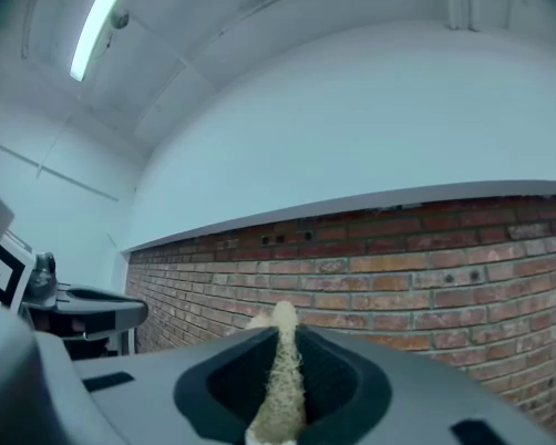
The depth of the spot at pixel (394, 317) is 36.5 cm.
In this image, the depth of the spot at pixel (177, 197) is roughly 102.6 cm.
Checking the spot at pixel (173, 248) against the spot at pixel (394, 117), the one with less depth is the spot at pixel (394, 117).
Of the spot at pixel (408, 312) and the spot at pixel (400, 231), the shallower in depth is the spot at pixel (408, 312).
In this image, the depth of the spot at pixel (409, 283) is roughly 37.9 cm.
